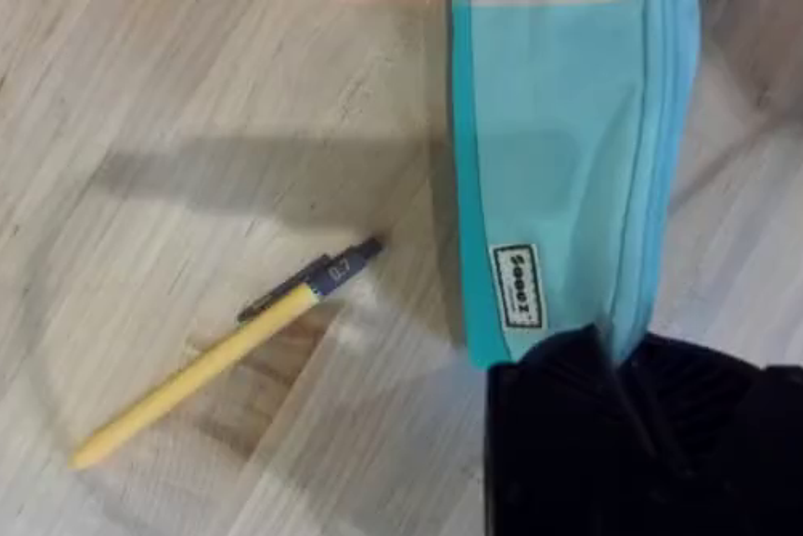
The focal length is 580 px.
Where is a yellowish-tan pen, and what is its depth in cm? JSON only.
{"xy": [276, 310], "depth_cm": 23.4}
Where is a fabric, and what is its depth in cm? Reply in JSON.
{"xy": [571, 71], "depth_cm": 18.8}
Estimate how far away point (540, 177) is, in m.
0.197
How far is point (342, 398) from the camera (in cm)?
25.2
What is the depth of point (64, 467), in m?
0.229
